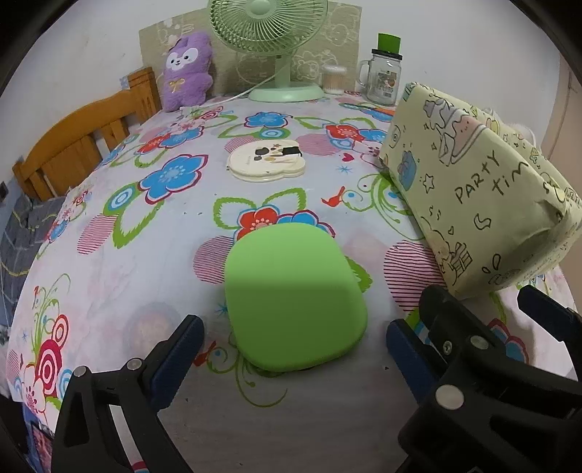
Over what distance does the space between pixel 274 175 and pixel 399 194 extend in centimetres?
11.7

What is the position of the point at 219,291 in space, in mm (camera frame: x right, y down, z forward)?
(-44, 22, 127)

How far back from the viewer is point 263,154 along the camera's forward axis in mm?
210

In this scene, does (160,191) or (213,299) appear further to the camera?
(160,191)

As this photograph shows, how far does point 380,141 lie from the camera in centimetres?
25.9

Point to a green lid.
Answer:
[389, 43]

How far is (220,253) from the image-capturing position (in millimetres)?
144

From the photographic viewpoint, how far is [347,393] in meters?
0.09

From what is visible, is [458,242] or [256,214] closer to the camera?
[458,242]

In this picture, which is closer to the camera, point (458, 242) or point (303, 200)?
point (458, 242)

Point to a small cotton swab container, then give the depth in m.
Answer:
[332,78], 0.409 m

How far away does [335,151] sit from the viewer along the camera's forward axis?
0.759 feet

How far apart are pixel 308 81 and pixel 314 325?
2.061 ft

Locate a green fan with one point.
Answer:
(271, 33)

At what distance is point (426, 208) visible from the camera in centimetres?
13.8

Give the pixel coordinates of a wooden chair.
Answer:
(79, 135)

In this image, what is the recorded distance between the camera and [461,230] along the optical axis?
0.10m

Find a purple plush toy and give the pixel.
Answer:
(187, 68)

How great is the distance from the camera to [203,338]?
0.349 ft

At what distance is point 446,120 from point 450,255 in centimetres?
8.6

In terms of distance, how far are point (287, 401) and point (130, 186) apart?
268 millimetres

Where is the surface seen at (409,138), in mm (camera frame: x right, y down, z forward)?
(93, -94, 145)

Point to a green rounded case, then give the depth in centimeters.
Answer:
[295, 295], 11.9 centimeters
